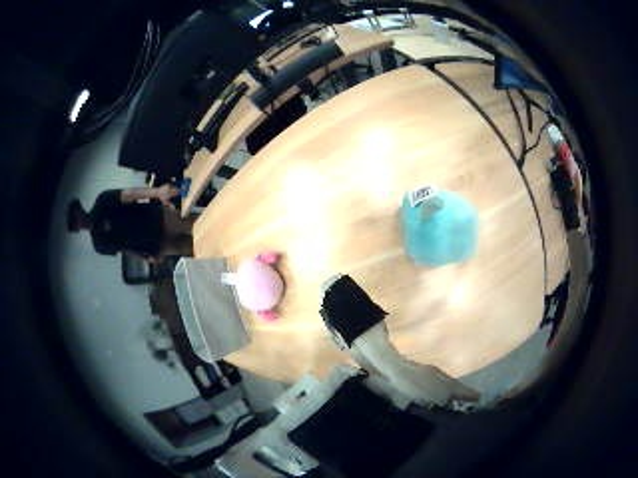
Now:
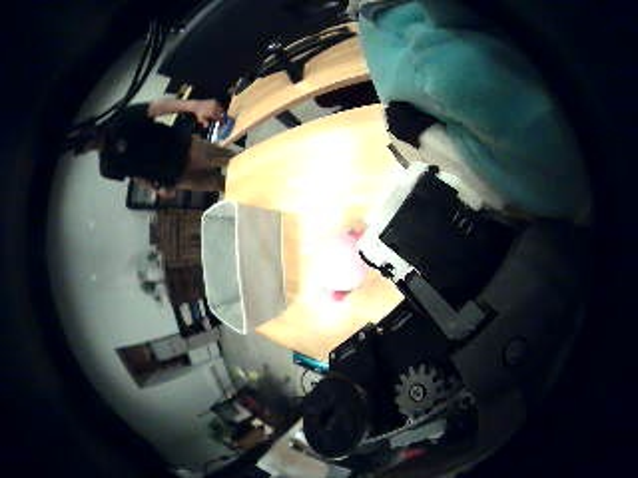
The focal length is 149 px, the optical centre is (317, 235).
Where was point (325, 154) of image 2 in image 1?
[243, 202]
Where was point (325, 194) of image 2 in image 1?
[248, 233]
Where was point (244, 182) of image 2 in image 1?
[204, 241]
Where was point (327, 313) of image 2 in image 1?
[277, 337]
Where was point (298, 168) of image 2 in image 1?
[230, 219]
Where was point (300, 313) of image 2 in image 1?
[261, 342]
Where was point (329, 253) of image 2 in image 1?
[239, 280]
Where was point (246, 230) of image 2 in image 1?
[195, 277]
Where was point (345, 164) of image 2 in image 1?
[254, 205]
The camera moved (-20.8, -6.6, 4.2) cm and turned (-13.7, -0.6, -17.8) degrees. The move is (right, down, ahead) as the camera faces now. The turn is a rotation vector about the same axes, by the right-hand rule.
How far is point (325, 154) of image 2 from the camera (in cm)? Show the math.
Match in image 1: (243, 202)
Lens distortion: too large to triangulate
Depth by eye ≈ 38.0 cm
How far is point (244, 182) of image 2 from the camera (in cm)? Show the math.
Match in image 1: (204, 241)
Lens distortion: too large to triangulate
Depth by eye ≈ 55.3 cm
